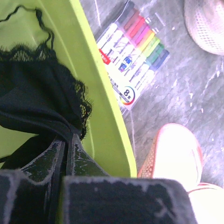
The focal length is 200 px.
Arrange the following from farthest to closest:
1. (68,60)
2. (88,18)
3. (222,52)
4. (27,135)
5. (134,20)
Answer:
1. (222,52)
2. (134,20)
3. (88,18)
4. (27,135)
5. (68,60)

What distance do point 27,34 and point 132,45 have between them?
136 millimetres

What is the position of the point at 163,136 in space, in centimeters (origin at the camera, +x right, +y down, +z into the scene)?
(6.0, 3.0, 25.3)

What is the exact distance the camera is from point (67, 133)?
0.131m

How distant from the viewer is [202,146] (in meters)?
0.397

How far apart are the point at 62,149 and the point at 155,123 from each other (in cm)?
24.3

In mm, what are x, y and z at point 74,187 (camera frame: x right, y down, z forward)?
(-6, 12, 32)

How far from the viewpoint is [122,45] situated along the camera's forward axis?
264 mm

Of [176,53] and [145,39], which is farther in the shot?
[176,53]

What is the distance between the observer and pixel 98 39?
0.813 ft

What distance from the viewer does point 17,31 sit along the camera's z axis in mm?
199

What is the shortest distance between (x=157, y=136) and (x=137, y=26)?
14.7cm

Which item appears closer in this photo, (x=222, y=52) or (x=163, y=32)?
(x=163, y=32)

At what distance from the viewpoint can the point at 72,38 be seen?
6.92 inches

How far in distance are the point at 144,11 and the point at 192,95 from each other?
16.1 cm

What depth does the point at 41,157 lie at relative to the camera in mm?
91

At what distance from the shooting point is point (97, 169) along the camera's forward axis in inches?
3.24
